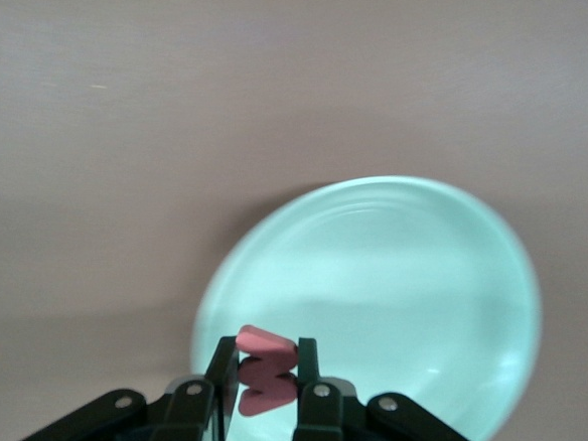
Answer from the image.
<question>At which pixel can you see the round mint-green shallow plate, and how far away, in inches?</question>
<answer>(405, 278), 9.3 inches</answer>
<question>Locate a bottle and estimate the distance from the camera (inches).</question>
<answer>no bottle in this image</answer>
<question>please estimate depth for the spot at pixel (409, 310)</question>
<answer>9.5 inches</answer>
